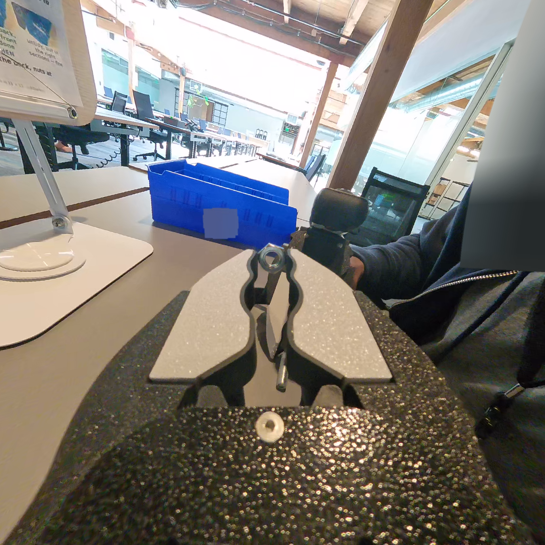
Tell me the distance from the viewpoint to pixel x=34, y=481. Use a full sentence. Measured from the camera, pixel x=34, y=481 is 125 millimetres away.
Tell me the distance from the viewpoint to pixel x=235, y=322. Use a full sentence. Measured from the camera, pixel x=235, y=322 is 79 millimetres away.
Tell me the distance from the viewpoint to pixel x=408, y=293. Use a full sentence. Measured from the camera, pixel x=408, y=293 is 420 millimetres away.
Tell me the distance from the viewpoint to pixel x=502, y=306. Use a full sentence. Measured from the camera, pixel x=502, y=306 is 242 millimetres away.
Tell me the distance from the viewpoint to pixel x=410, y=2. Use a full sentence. Measured from the camera, pixel x=410, y=2 is 1320 millimetres away.
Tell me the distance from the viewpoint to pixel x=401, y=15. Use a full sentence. Measured from the camera, pixel x=401, y=15 is 1348 millimetres away.
